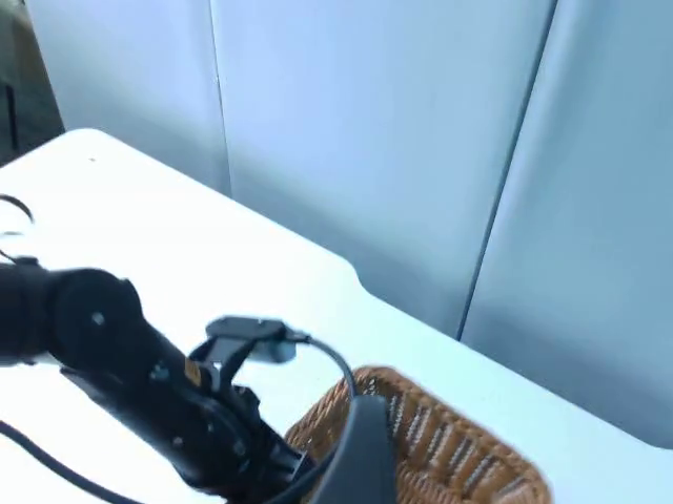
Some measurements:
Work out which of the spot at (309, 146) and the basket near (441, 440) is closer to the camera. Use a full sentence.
In the depth comparison of the spot at (309, 146) and the basket near (441, 440), the closer one is the basket near (441, 440).

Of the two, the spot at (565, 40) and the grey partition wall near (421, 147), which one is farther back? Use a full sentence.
In this photo, of the spot at (565, 40) and the grey partition wall near (421, 147), the more distant one is the grey partition wall near (421, 147).

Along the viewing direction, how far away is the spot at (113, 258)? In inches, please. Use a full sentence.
The distance between the lens and the spot at (113, 258) is 29.8 inches.

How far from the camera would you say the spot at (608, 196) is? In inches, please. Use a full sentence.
From the lens, the spot at (608, 196) is about 22.1 inches away.

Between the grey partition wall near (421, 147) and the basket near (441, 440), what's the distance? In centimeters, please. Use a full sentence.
The Euclidean distance from the grey partition wall near (421, 147) to the basket near (441, 440) measures 28.9 centimeters.

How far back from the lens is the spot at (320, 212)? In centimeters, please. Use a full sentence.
From the lens, the spot at (320, 212) is about 82.0 centimeters away.

